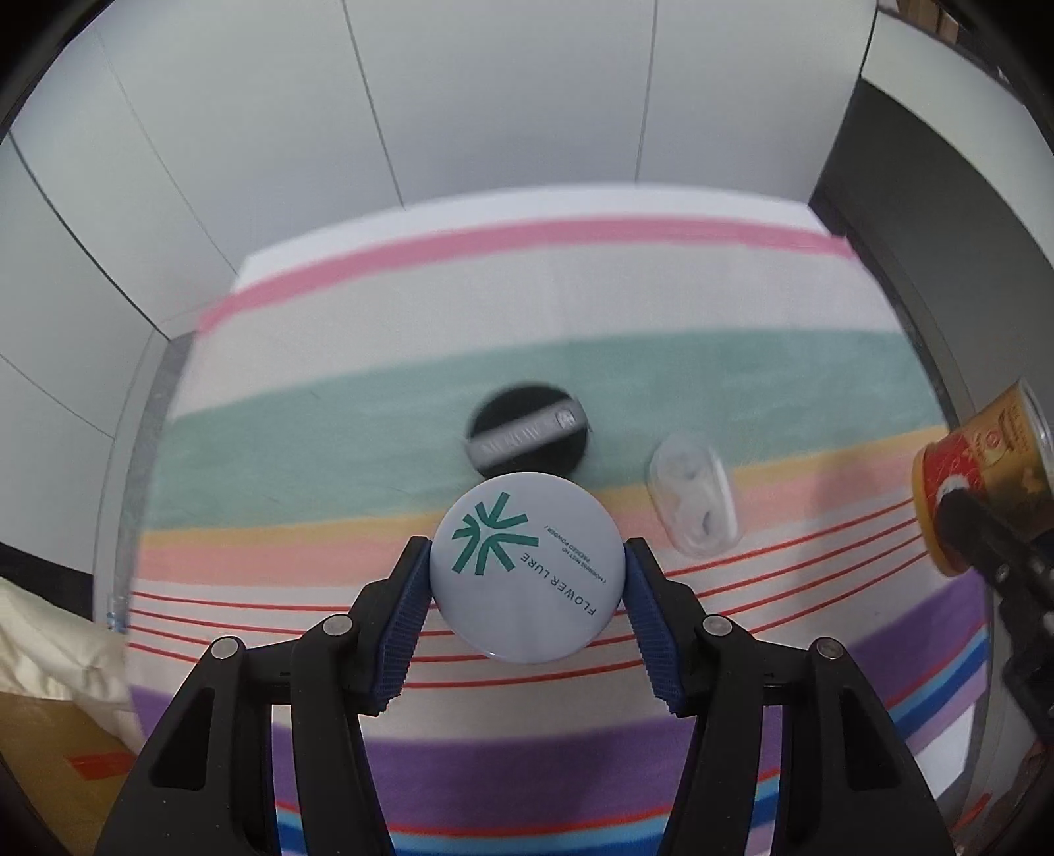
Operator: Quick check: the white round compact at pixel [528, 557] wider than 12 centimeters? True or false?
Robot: False.
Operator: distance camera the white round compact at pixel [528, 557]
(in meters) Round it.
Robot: 0.11 meters.
